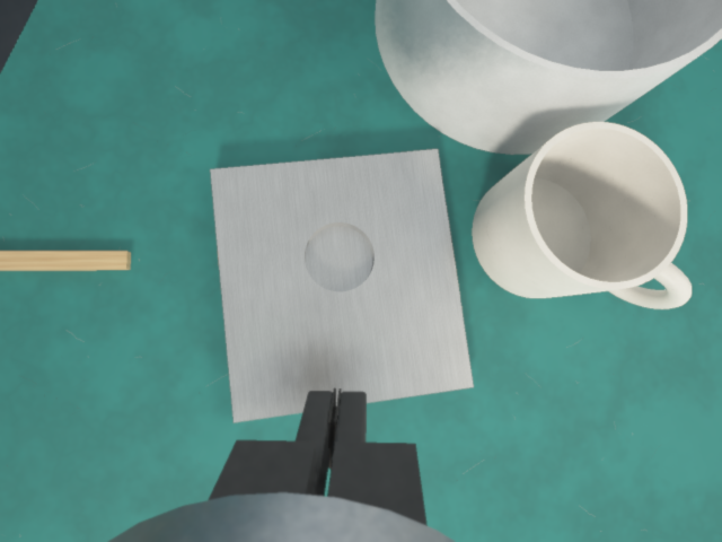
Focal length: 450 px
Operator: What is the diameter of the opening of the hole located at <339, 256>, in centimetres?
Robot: 3.9
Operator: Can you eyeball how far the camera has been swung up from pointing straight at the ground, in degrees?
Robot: 9
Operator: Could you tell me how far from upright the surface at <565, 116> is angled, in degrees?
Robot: 1
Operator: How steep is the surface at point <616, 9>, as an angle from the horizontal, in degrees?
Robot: 0
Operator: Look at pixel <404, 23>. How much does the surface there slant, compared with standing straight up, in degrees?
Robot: 1
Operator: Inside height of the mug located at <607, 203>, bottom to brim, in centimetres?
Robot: 6.9
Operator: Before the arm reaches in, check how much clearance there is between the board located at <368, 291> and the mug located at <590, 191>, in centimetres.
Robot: 1.7
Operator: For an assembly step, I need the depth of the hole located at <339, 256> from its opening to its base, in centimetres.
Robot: 0.9
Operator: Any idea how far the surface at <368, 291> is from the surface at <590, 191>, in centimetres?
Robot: 14.4
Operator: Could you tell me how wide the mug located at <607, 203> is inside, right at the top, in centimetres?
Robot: 7.2
